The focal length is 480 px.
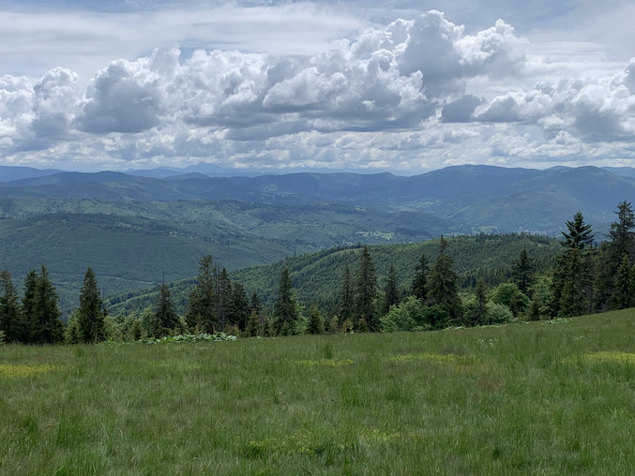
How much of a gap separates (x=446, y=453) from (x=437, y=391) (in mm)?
3443

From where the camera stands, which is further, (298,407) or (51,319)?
(51,319)

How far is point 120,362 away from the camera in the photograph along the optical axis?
44.4 feet

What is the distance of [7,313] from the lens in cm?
6597

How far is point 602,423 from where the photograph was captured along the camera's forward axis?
7.49 m

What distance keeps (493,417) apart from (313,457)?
3368 mm

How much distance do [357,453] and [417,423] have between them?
1.72m

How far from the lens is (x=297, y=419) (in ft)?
25.1

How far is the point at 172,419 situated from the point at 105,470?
2230 mm

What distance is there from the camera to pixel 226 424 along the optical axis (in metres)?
7.27

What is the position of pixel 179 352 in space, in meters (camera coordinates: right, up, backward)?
(-4.57, -3.83, -15.96)

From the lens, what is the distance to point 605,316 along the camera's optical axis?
36.9 metres

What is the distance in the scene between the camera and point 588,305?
68.6 m

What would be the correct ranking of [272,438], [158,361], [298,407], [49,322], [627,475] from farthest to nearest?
[49,322]
[158,361]
[298,407]
[272,438]
[627,475]

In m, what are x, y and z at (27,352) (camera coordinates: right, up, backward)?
(-9.58, -3.81, -16.05)

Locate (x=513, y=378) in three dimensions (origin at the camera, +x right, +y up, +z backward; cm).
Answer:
(444, -318, -1064)

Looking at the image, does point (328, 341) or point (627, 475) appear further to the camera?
point (328, 341)

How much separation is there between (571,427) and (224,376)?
24.0 ft

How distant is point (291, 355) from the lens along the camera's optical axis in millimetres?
14676

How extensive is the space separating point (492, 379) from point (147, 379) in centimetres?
783

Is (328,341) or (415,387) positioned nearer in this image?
(415,387)

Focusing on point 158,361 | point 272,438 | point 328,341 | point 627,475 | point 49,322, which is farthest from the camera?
point 49,322

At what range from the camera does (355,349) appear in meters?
15.9
